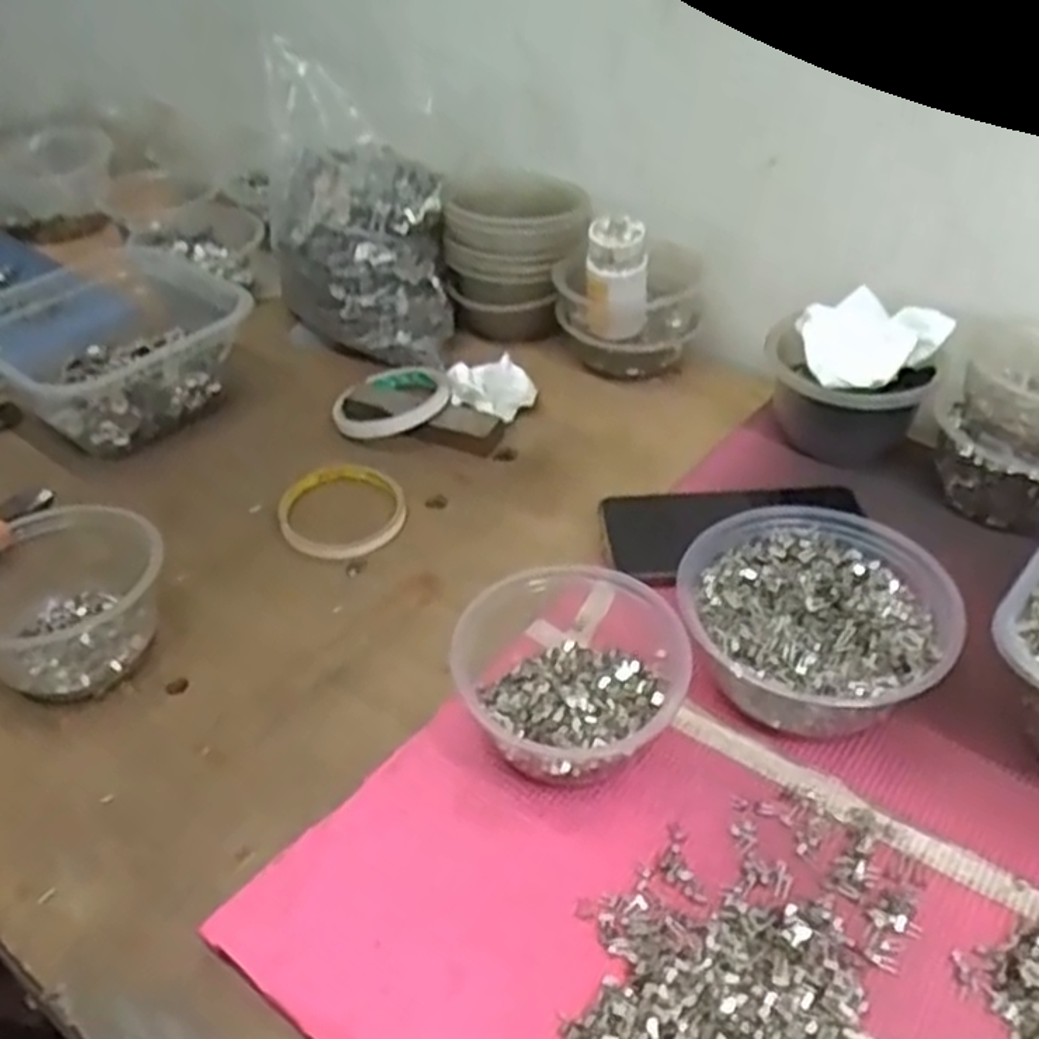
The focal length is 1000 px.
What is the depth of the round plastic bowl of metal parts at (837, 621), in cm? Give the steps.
Endpoints: (682, 621), (966, 621)
Physical size ≈ 14.9 cm
Apparent size = 966 - 682 = 284 px
Distance from the camera = focal length · physical size / apparent size = 1000 · 14.9 / 284 = 52.5 cm
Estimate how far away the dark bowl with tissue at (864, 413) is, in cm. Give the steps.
Endpoints: (764, 344), (934, 390)
Physical size ≈ 11.6 cm
Apparent size = √((934 - 764)² + (390 - 344)²) = 176 px
Distance from the camera = focal length · physical size / apparent size = 1000 · 11.6 / 176 = 65.9 cm
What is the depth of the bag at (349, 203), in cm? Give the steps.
Endpoints: (273, 38), (438, 366)
Physical size ≈ 28.6 cm
Apparent size = √((438 - 273)² + (366 - 38)²) = 367 px
Distance from the camera = focal length · physical size / apparent size = 1000 · 28.6 / 367 = 77.9 cm
